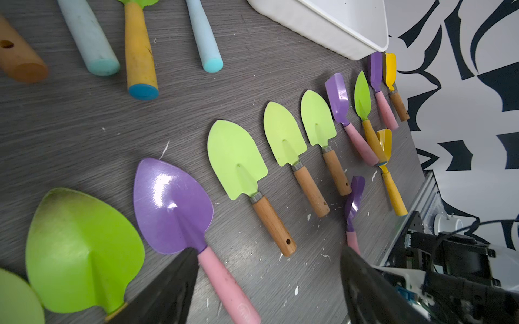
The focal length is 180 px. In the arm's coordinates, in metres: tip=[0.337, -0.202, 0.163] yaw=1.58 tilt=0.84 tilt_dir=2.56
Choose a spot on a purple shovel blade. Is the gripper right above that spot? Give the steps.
Purple shovel blade: pixel (172, 201)
Where the gripper would land: (201, 224)
Gap right in the picture ≈ -0.034 m
Gap up in the picture ≈ 0.024 m
Picture right, in the arm's axes = (cos(yaw), sin(yaw)) = (cos(1.58), sin(1.58)) = (-0.009, 1.000)
Picture up, in the arm's axes = (-sin(yaw), cos(yaw)) = (-1.000, -0.009)
Move = gap right × picture right + gap up × picture up = -0.034 × (-0.009, 1.000) + 0.024 × (-1.000, -0.009) = (-0.024, -0.034) m
Goal = tip + move = (0.337, -0.202) + (-0.024, -0.034) = (0.313, -0.236) m
Length of the move = √((-0.024)² + (-0.034)²) = 0.042 m
Lined up (within 0.02 m)? 0.042 ≥ 0.02, so no
